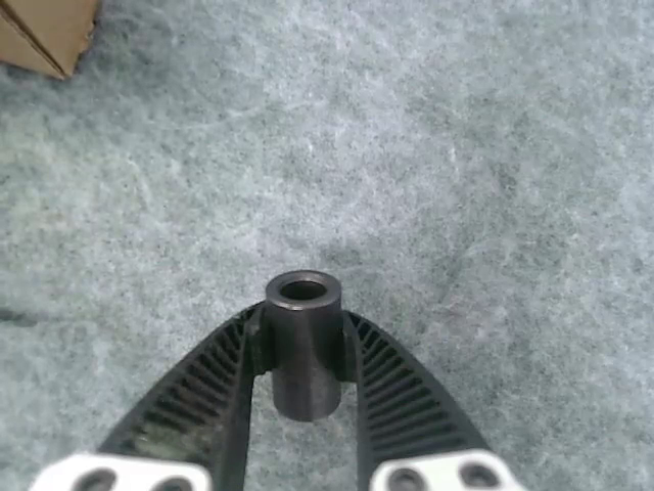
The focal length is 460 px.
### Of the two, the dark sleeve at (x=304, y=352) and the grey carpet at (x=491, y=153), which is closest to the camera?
dark sleeve

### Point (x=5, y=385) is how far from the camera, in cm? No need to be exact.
13

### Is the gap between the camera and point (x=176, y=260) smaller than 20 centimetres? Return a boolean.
True

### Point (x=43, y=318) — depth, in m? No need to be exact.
0.14

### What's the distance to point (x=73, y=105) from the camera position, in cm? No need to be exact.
15

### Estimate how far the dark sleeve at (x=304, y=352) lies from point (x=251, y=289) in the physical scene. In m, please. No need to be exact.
0.04

